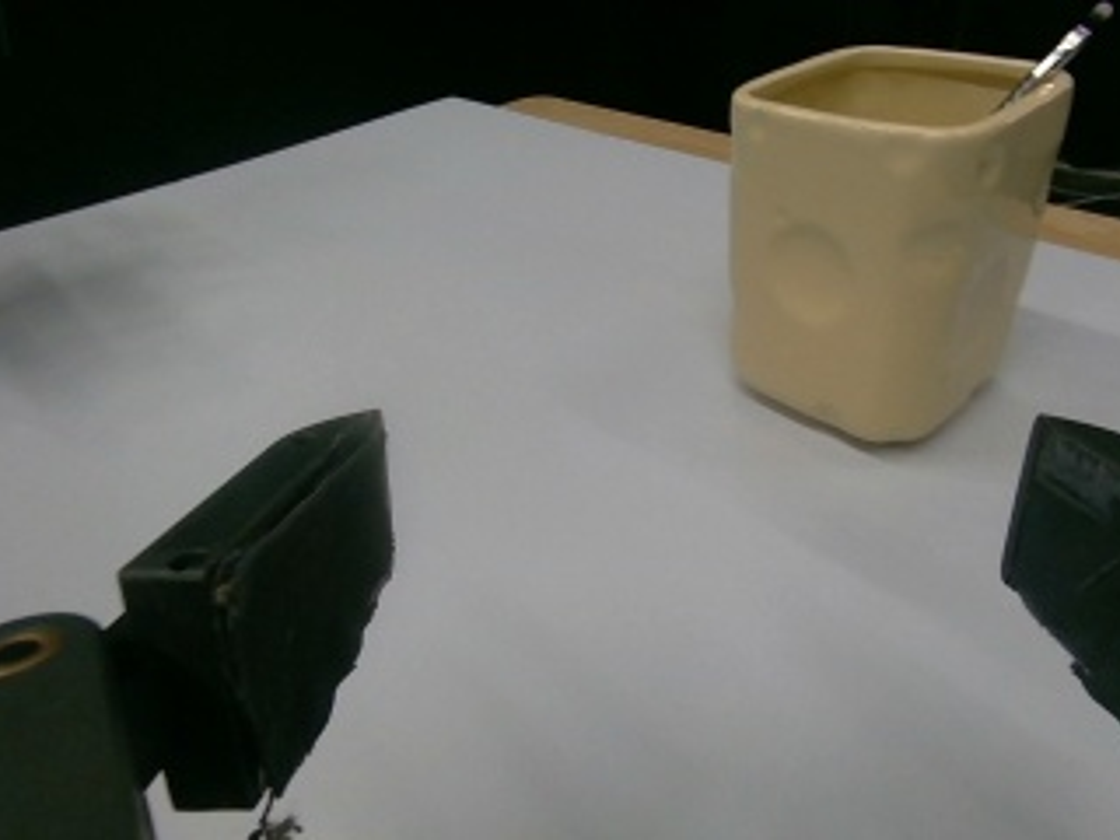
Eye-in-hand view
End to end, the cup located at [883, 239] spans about 135 millimetres.
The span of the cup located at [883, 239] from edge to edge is 95 millimetres.
